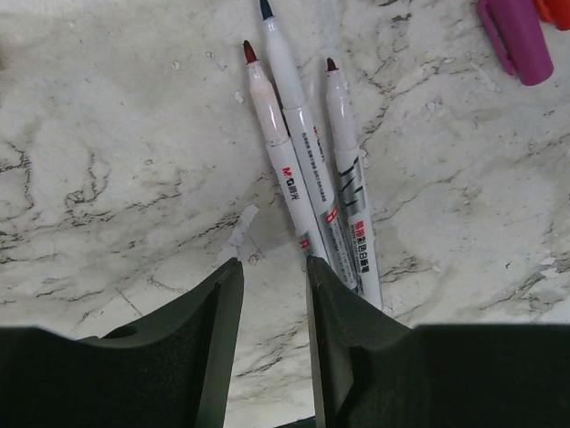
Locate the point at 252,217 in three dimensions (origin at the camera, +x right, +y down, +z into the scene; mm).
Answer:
(-14, 1, 158)

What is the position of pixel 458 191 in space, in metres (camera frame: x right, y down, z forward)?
(0.080, -0.010, 0.164)

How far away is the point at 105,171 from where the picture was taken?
14.0 centimetres

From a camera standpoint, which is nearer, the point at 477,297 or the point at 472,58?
the point at 472,58

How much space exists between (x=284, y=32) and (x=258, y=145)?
0.041 meters

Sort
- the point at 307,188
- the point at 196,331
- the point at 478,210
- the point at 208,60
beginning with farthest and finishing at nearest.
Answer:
the point at 478,210 > the point at 307,188 > the point at 208,60 > the point at 196,331

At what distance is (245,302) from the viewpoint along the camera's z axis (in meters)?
0.183

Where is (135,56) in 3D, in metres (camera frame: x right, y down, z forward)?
(-0.050, -0.053, 0.121)

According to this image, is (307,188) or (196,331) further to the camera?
(307,188)

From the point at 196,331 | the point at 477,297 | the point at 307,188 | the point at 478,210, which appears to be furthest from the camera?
the point at 477,297

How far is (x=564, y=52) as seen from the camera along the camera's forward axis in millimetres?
137

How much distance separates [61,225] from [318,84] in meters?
0.119

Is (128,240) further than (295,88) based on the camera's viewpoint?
Yes

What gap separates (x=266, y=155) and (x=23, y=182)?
94mm

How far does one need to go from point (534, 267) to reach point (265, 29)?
190mm

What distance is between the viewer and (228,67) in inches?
4.97

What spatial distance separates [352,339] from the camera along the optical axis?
65mm

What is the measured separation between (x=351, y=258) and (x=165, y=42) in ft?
0.383

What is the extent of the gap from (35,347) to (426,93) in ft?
0.473

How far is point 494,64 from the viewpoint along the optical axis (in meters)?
0.136

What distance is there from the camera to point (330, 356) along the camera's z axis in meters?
0.074

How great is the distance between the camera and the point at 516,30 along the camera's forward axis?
122mm

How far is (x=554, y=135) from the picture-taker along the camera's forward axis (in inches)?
6.12
